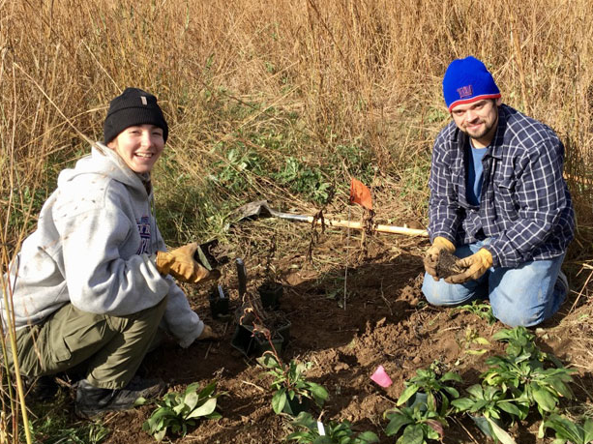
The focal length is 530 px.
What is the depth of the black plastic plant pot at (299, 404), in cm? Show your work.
Opposite edges: (283, 406), (315, 409)
Physical span ≈ 12.1 cm
Span in pixels = √((315 - 283)² + (409 - 406)²) = 32 px
Distance = focal length × physical span / span in pixels = 530 × 12.1 / 32 = 200.4 cm
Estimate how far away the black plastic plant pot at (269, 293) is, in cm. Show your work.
Opposite edges: (270, 280), (270, 310)
Physical span ≈ 14.7 cm
Span in pixels = 310 - 280 = 30 px
Distance = focal length × physical span / span in pixels = 530 × 14.7 / 30 = 259.7 cm
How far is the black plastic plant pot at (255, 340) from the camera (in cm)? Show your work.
Opposite edges: (232, 337), (286, 343)
Physical span ≈ 23.4 cm
Span in pixels = √((286 - 232)² + (343 - 337)²) = 54 px
Distance = focal length × physical span / span in pixels = 530 × 23.4 / 54 = 229.7 cm
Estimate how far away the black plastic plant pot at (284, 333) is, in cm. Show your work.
Opposite edges: (286, 319), (284, 343)
Physical span ≈ 10.4 cm
Span in pixels = √((286 - 284)² + (343 - 319)²) = 24 px
Distance = focal length × physical span / span in pixels = 530 × 10.4 / 24 = 229.7 cm
